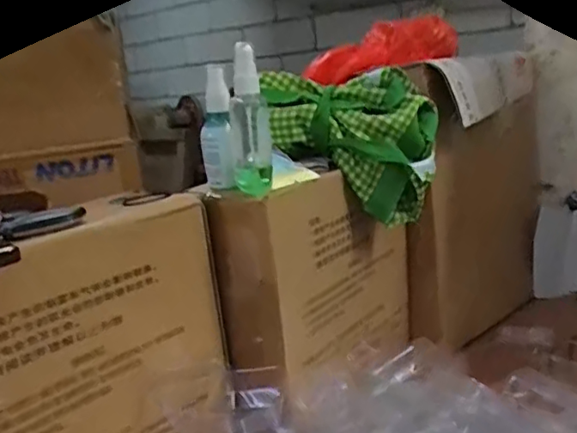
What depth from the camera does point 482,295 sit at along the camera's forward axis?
2.844 feet

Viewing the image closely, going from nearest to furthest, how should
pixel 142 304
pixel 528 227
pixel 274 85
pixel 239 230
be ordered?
pixel 142 304 → pixel 239 230 → pixel 274 85 → pixel 528 227

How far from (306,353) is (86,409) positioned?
0.216 m

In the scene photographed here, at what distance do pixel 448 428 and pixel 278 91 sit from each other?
388 mm

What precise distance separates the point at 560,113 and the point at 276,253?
2.076 feet

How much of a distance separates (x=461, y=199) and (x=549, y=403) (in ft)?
1.020

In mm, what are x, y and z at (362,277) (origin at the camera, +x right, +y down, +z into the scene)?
(86, 70, 710)

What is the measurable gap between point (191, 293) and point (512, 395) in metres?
0.316

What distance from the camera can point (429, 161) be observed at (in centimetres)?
65.2

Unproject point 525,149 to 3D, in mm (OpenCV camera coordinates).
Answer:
(362, -102, 937)

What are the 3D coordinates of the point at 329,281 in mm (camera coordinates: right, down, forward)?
(43, 69, 653)

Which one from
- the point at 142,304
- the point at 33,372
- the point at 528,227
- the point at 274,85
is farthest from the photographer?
the point at 528,227

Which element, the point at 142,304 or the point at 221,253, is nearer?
the point at 142,304

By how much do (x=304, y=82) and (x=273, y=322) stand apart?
282mm

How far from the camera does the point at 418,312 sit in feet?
2.635

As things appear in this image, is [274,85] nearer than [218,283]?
No

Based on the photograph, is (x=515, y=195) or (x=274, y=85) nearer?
(x=274, y=85)

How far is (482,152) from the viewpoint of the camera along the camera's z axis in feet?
2.743

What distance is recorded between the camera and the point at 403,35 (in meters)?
0.790

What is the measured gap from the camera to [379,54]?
0.816 metres

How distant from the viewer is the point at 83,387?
0.503 metres

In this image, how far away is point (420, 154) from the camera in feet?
2.123

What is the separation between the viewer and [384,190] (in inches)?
25.61
